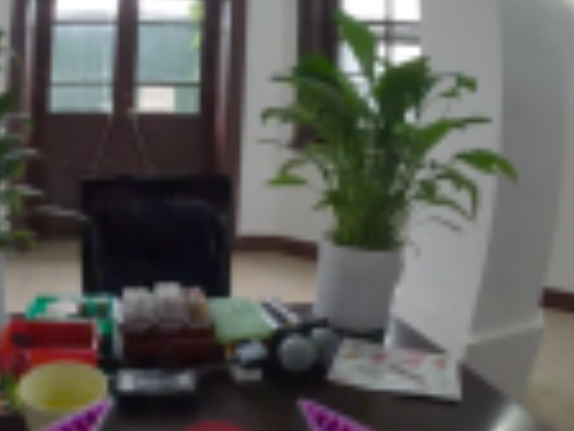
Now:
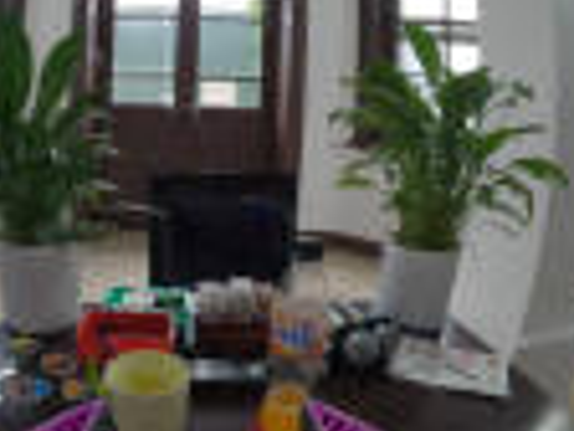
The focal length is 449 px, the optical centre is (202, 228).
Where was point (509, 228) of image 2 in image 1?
[453, 223]
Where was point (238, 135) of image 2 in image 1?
[176, 141]
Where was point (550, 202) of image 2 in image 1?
[497, 196]
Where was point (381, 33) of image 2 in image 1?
[322, 35]
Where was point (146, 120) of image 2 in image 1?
[84, 126]
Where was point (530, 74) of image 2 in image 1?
[473, 66]
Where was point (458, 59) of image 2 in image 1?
[398, 56]
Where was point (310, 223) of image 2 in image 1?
[250, 227]
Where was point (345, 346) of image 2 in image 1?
[279, 352]
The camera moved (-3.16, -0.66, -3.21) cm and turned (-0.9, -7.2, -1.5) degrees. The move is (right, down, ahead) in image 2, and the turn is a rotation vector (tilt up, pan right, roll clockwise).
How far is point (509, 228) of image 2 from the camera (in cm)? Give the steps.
In image 1: (453, 223)
Lens distortion: too large to triangulate
Depth ≈ 125.7 cm
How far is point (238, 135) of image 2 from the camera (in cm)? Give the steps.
In image 1: (176, 141)
Lens distortion: small
Corrected for the turn = (176, 141) rotated by (0.9, 7.2, 1.5) degrees = (235, 134)
Parallax in x = 235 - 238 = -3 px, too small to triangulate
Depth ≈ 384.7 cm
